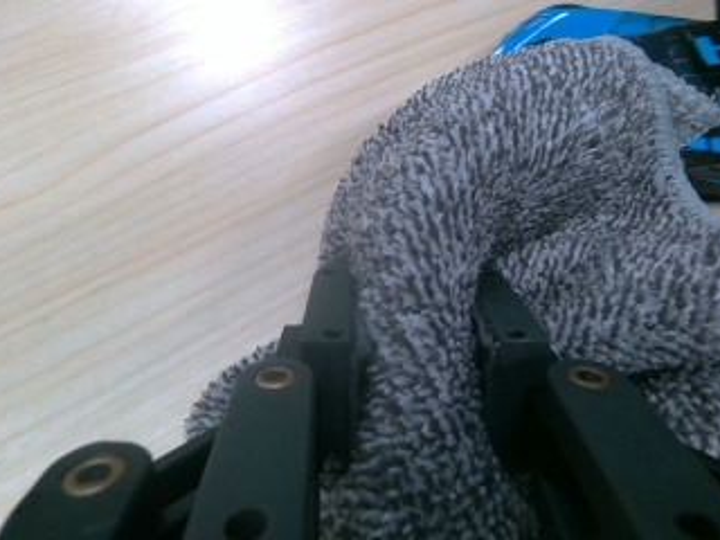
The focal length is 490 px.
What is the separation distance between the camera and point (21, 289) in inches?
5.07

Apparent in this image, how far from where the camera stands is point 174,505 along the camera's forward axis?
0.062m

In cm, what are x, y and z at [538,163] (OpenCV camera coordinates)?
(3.1, -1.9, 8.5)

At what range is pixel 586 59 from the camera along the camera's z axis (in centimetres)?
8.9

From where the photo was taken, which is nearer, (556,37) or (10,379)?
(10,379)

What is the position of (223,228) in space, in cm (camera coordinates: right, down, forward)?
(-4.0, -1.2, 14.3)

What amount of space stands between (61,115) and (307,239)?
91 mm

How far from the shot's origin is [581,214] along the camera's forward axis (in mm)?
91

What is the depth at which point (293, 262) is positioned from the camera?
0.140 metres

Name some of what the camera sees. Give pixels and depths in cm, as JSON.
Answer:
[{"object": "grey cloth", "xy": [556, 203], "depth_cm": 8.9}, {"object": "blue toy car", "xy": [601, 23], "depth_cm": 15.9}]

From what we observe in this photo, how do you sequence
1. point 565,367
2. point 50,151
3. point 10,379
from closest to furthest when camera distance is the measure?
point 565,367 → point 10,379 → point 50,151

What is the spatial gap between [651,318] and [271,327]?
0.290 feet

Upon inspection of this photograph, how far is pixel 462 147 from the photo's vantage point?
0.084 m

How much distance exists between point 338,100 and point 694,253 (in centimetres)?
12.3

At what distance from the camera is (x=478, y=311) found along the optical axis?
0.257ft

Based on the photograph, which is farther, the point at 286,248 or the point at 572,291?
the point at 286,248

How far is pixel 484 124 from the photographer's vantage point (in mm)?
86
